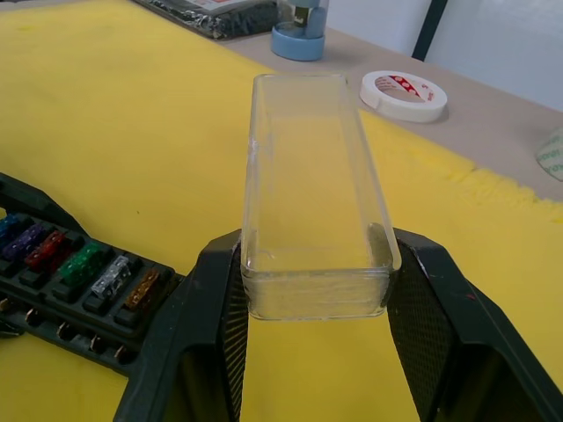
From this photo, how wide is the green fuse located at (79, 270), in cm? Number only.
1.4
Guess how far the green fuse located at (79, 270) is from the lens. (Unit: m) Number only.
0.153
